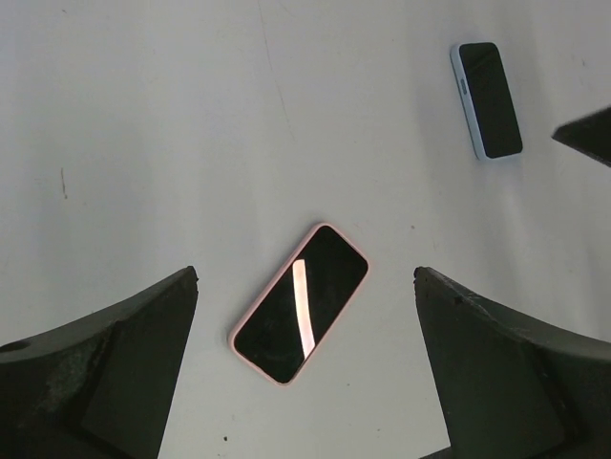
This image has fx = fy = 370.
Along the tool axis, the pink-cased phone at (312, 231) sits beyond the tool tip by 0.16 m.
